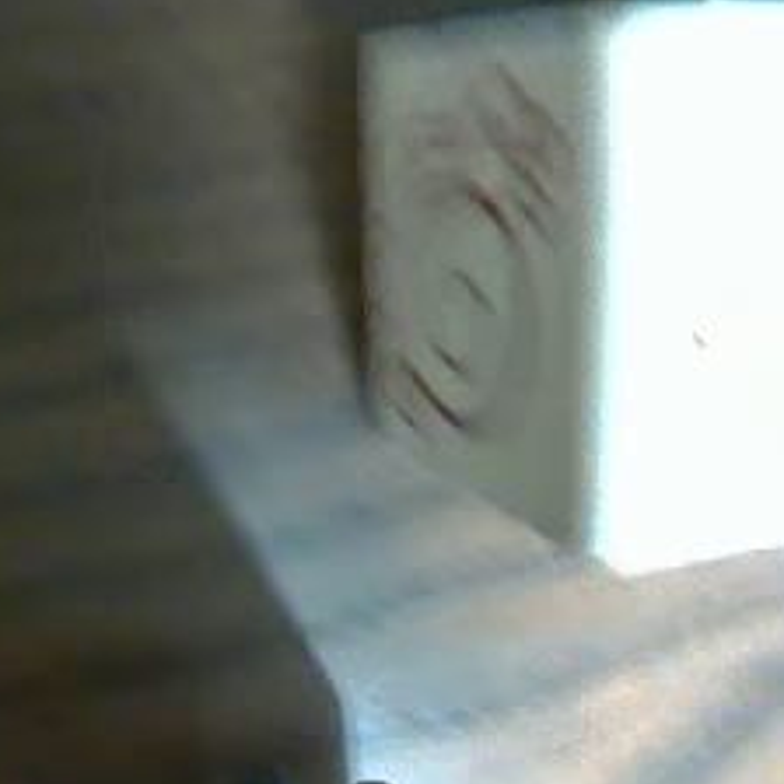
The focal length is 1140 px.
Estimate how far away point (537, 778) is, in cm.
10.7
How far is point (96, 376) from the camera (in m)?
0.080
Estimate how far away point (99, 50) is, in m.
0.075
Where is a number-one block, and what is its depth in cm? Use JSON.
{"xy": [687, 180], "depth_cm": 5.8}
